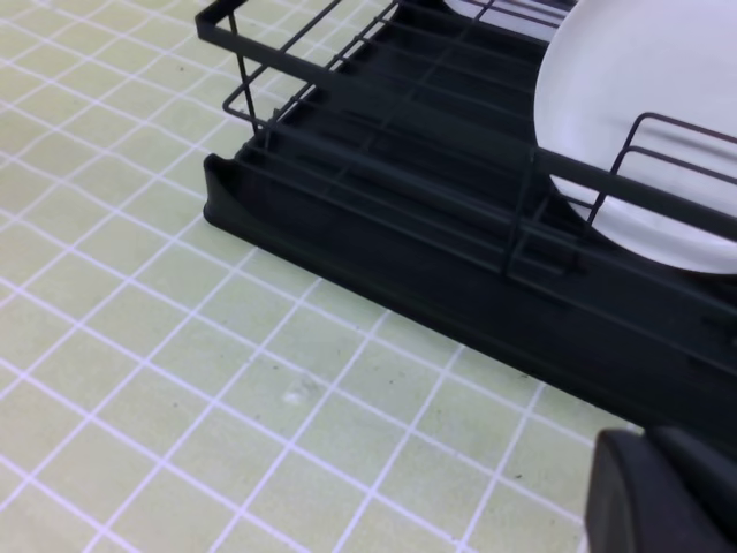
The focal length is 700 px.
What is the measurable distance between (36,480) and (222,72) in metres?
0.321

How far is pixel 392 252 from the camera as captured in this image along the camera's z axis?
0.420 metres

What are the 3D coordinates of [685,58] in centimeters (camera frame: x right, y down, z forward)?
(17.1, -12.5, 36.8)

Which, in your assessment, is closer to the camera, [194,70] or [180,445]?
[180,445]

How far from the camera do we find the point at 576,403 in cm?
37.5

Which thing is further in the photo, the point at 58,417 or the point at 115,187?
the point at 115,187

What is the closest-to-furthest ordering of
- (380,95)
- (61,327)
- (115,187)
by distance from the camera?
(380,95) → (61,327) → (115,187)

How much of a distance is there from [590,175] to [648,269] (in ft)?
0.412

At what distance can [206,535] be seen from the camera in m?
0.328

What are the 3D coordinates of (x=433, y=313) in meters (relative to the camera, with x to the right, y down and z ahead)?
(0.043, 0.009, 0.398)

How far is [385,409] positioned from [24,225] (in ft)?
0.817

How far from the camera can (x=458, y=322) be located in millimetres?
393

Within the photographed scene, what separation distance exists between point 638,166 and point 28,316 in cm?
36.3

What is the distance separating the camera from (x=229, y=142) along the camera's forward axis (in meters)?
0.482

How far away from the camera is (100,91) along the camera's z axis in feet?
1.658

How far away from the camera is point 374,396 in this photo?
0.374m

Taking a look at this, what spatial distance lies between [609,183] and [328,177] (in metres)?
0.195

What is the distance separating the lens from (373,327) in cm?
40.1

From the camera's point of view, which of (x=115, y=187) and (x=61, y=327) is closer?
(x=61, y=327)

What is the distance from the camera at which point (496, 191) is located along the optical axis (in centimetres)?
44.9

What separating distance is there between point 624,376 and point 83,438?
0.920 feet

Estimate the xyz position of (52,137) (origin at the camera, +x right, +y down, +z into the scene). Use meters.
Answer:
(-0.205, -0.107, 0.476)

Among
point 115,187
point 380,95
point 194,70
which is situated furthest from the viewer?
point 194,70
